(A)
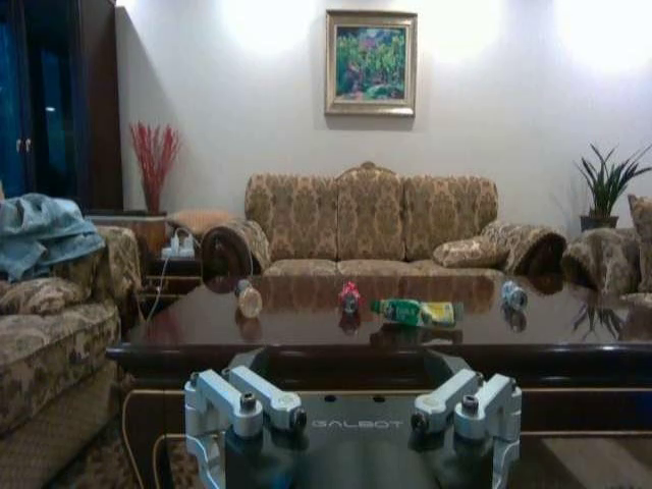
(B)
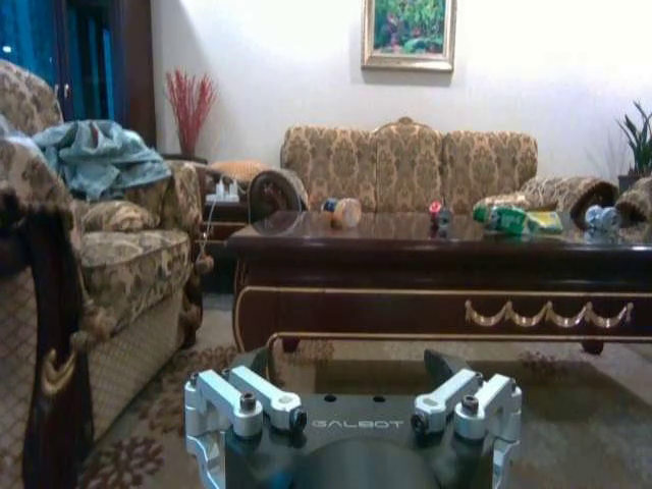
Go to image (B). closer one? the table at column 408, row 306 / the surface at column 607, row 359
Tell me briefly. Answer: Going with the table at column 408, row 306.
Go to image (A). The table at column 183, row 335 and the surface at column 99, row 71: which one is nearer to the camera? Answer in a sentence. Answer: The nearer one is the table at column 183, row 335.
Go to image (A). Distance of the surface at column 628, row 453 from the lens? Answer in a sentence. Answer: It's 135 centimetres away.
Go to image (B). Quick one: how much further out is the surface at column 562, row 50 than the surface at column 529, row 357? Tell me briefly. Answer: Around 123 centimetres deeper.
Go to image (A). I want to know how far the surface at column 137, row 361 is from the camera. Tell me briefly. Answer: About 83 centimetres from the camera.
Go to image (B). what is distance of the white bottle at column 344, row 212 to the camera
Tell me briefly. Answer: Close to 99 centimetres.
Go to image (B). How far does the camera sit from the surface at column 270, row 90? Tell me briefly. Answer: 283 centimetres, roughly.
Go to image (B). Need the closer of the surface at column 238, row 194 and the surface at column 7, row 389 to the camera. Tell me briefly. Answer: The surface at column 7, row 389.
